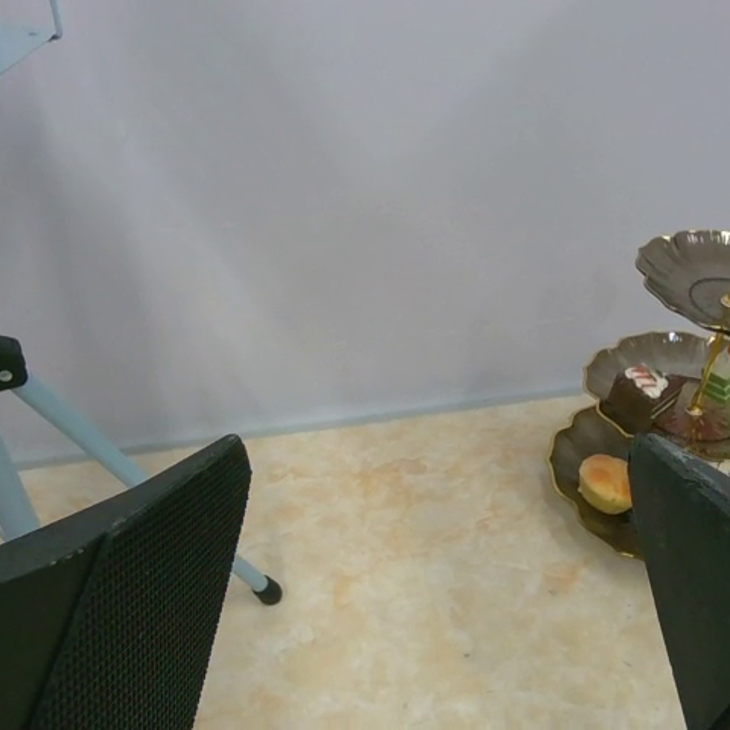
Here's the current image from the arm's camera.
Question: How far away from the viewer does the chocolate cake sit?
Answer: 22.3 inches.

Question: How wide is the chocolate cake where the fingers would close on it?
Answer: 2.0 inches.

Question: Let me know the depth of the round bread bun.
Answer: 24.9 inches.

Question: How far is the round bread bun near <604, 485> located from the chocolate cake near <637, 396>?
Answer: 4.4 inches.

